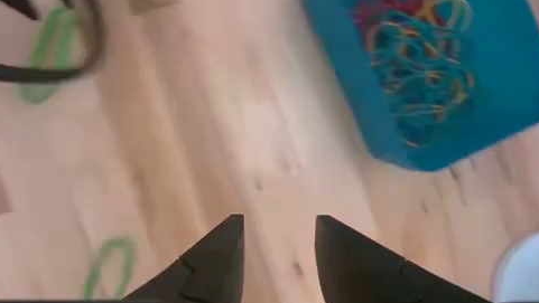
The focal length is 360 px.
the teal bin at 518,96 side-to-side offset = Right 19.2 cm.
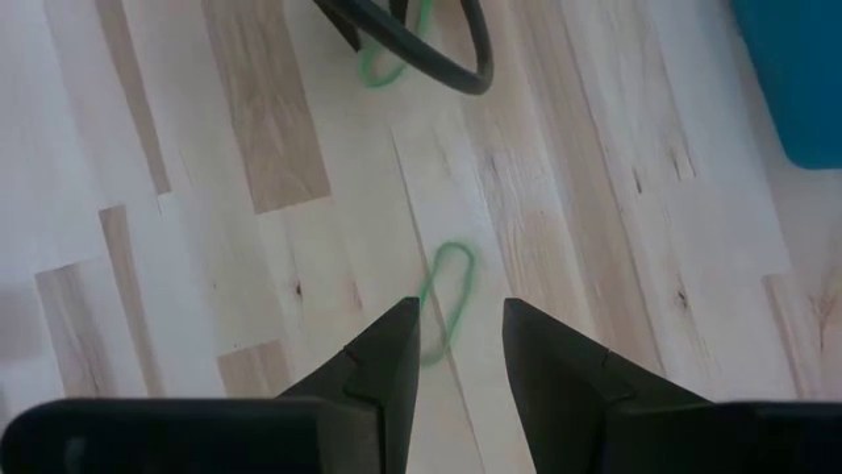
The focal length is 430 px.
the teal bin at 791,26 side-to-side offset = Right 18.9 cm.
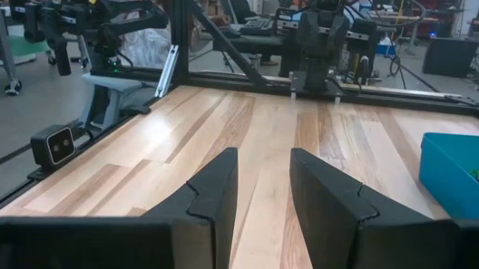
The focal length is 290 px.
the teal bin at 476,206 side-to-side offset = Right 24.3 cm.
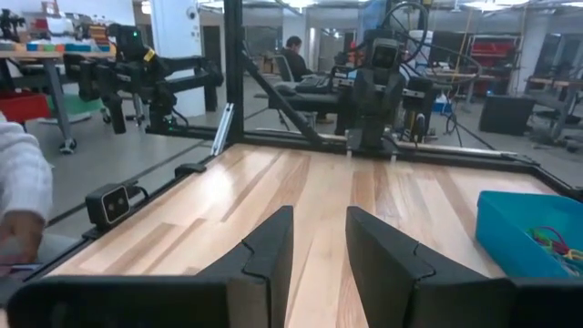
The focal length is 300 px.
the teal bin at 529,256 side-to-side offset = Right 24.4 cm.
